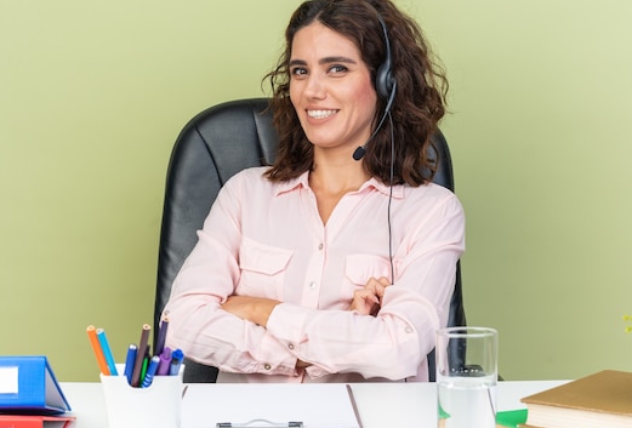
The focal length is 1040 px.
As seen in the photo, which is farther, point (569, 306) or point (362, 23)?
point (569, 306)

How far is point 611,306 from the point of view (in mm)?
2533

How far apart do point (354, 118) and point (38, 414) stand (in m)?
1.10

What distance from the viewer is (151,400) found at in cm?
108

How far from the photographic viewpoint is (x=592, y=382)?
1236 millimetres

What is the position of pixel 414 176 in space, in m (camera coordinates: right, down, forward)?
(0.20, -0.08, 2.12)

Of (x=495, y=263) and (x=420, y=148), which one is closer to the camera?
(x=420, y=148)

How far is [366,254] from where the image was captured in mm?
2005

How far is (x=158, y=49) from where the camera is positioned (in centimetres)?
248

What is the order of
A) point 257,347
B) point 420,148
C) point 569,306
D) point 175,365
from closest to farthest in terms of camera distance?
point 175,365, point 257,347, point 420,148, point 569,306

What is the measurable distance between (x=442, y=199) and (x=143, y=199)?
31.7 inches

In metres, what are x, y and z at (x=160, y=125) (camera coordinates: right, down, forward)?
(-0.37, -0.21, 2.50)

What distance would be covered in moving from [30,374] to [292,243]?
1.02m

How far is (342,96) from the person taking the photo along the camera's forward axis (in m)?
2.06

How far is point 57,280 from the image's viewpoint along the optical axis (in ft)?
8.23

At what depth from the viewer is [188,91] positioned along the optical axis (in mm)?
2500

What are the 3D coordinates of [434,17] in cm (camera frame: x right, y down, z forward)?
(29, -48, 251)

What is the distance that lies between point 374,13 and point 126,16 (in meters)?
0.68

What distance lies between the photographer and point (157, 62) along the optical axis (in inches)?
97.9

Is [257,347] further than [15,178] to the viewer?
No

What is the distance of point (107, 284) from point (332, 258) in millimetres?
750

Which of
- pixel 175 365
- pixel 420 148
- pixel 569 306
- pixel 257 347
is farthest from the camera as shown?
pixel 569 306

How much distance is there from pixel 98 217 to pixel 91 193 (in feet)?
0.20
